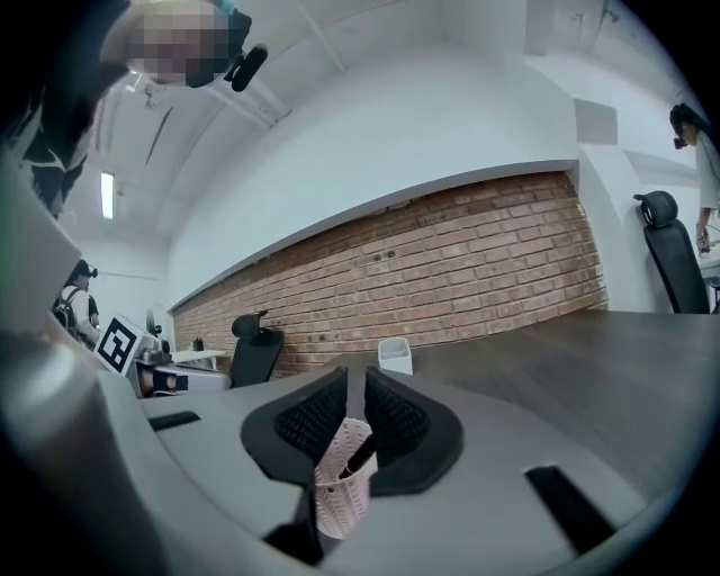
est. distance the point at [267, 210] to the point at [383, 401] (centimetres)	126.8
the point at [351, 347] depth from viewpoint (centimetres)	83.8
larger camera distance the point at [489, 350] or the point at [296, 227]	point at [296, 227]
distance the point at [333, 225] to the point at [296, 227] (centimetres)	21.0
